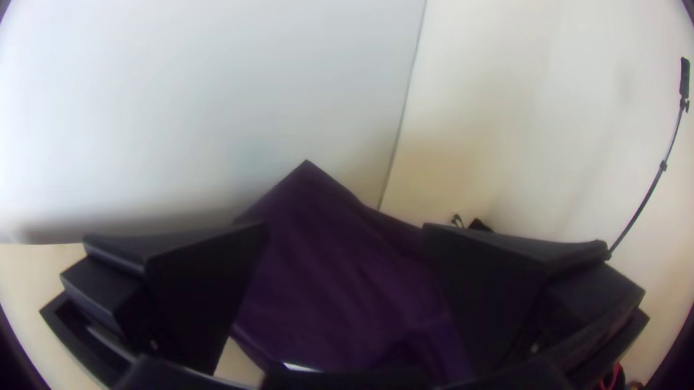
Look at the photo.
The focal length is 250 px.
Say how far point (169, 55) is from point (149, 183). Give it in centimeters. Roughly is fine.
30cm

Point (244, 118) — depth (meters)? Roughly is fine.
0.49m

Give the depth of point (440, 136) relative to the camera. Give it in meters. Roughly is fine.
0.74m

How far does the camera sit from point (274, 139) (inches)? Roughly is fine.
22in

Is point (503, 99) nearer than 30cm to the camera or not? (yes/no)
no

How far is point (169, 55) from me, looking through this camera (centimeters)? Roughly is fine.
34cm

